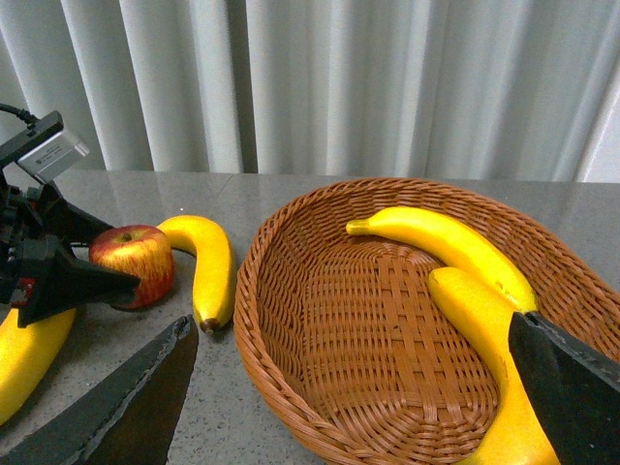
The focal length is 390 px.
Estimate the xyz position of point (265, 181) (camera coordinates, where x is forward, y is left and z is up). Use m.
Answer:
(0.606, 0.070, 0.087)

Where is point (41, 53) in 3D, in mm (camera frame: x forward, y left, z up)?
(572, 404, 275)

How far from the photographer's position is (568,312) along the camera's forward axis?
28.0cm

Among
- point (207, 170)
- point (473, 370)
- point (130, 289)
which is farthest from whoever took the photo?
point (207, 170)

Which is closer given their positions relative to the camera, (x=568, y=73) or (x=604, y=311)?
(x=604, y=311)

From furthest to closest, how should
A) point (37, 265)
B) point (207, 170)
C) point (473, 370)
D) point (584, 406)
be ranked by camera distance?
point (207, 170)
point (473, 370)
point (37, 265)
point (584, 406)

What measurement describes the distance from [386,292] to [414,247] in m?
0.08

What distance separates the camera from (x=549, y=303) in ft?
0.98

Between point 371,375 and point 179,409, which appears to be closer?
point 179,409

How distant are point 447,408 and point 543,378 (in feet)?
0.61

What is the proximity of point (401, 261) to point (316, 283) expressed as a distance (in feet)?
0.31

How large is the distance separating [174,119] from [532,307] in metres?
0.57

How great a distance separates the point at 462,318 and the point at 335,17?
44.1cm

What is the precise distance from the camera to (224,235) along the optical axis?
38.2cm

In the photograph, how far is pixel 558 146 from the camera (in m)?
0.61

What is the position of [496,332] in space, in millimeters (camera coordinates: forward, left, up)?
(256, -124, -64)

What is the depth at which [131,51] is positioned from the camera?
55.4 cm

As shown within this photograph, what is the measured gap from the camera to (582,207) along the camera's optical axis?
1.737 ft

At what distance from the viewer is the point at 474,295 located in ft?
0.95

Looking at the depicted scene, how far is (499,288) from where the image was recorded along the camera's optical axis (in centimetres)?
29.9

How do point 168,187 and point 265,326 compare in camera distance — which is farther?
point 168,187

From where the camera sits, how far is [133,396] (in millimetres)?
70

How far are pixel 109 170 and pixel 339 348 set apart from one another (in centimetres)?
54.6
